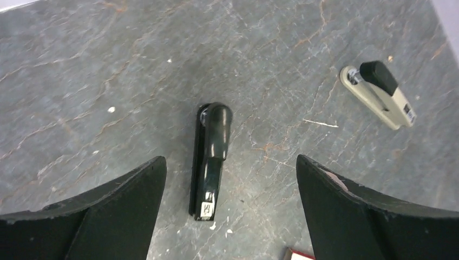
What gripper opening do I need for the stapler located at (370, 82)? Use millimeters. About 62 mm.
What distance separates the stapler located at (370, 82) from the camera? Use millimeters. About 365 mm.
